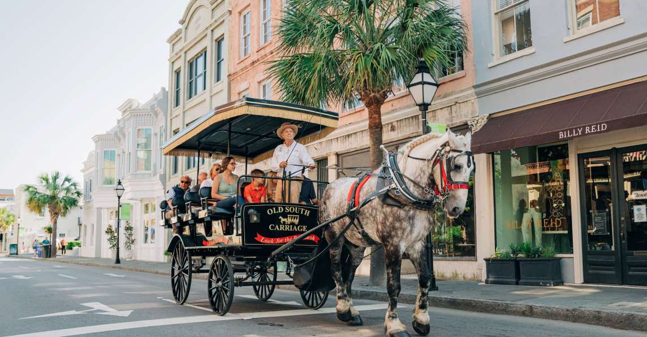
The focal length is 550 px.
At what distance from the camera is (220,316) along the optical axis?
763 cm

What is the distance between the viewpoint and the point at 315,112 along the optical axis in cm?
847

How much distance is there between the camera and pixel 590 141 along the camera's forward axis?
36.7ft

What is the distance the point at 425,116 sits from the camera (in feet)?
35.0

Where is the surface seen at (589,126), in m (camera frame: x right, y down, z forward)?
(4.69, -0.74, 9.75)

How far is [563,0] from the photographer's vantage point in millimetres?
11468

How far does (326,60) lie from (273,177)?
5.19 metres

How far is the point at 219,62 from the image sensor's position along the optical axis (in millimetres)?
27156

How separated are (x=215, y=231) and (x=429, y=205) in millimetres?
3800

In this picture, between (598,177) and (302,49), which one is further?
(302,49)

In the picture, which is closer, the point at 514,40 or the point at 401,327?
the point at 401,327

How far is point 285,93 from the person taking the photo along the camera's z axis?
1325 centimetres

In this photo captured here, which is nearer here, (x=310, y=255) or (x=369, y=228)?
(x=369, y=228)

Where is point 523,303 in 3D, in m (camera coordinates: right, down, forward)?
(3.03, 2.04, 8.36)

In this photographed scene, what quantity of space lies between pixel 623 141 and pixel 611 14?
2.48 metres

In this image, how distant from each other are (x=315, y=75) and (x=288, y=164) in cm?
414

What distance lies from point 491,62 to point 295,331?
888 centimetres

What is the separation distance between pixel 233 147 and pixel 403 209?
17.7ft

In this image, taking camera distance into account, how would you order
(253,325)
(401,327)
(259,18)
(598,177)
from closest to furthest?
(401,327) < (253,325) < (598,177) < (259,18)

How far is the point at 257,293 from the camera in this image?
980 centimetres

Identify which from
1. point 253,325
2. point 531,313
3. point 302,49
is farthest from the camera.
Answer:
point 302,49

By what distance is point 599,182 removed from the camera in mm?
11060

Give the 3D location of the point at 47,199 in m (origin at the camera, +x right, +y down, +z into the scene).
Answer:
(-23.76, 2.64, 47.26)
